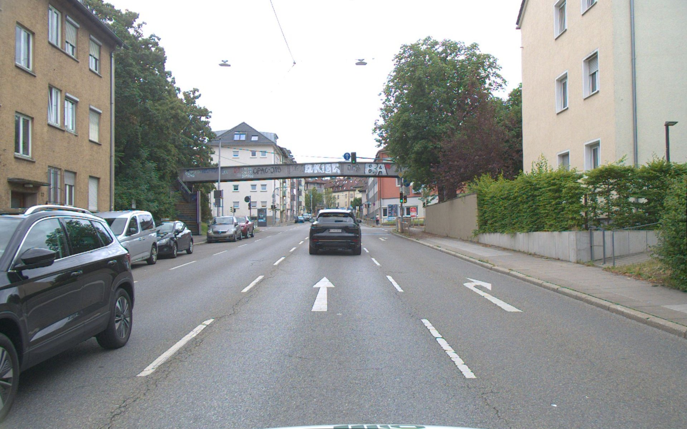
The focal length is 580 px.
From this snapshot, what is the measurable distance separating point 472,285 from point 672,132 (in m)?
10.4

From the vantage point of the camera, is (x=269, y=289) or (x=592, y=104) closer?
(x=269, y=289)

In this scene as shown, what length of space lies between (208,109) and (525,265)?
50.8m

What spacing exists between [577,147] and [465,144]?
11167 millimetres

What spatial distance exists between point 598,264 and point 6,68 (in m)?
18.5

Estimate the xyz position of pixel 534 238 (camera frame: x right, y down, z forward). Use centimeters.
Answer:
(626, 89, 1954)

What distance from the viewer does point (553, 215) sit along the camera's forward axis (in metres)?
17.9

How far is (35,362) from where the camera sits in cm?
476

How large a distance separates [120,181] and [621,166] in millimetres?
26093

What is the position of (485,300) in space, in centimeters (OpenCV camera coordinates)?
(244, 153, 1034)

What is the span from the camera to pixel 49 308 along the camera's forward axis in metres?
4.87

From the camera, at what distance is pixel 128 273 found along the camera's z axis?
6920mm

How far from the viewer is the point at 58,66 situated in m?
21.6

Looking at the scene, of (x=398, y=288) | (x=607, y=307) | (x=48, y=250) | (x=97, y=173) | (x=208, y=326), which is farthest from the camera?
(x=97, y=173)

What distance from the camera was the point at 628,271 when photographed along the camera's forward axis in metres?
13.1

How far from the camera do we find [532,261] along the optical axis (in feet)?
55.3

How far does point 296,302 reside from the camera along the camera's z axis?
10.1 meters

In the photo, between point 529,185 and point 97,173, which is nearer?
point 529,185

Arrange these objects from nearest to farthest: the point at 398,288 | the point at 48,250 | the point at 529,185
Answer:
the point at 48,250, the point at 398,288, the point at 529,185

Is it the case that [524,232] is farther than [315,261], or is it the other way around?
[524,232]

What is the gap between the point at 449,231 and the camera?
3397 centimetres

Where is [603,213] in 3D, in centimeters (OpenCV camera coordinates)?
(738, 7, 1678)

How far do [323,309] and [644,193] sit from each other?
37.1ft
